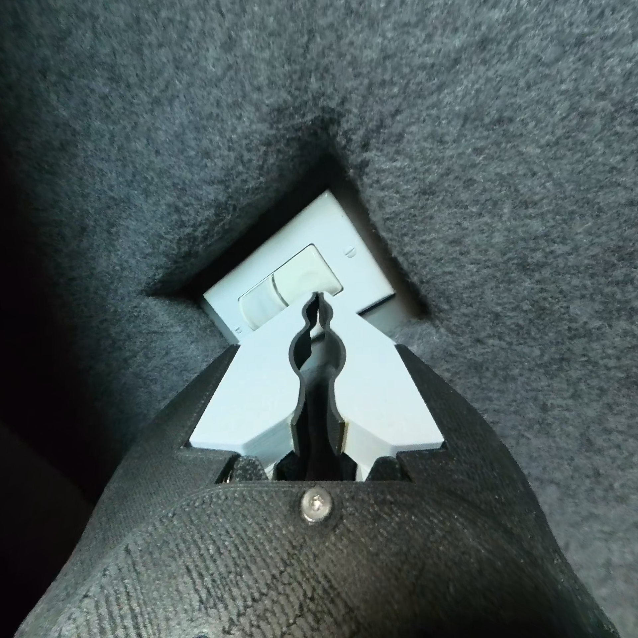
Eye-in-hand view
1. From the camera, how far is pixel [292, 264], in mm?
Pixel [292, 264] has a depth from the camera of 157mm.
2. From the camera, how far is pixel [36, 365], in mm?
Pixel [36, 365] has a depth from the camera of 222mm.
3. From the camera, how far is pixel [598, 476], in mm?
Pixel [598, 476] has a depth from the camera of 123mm.
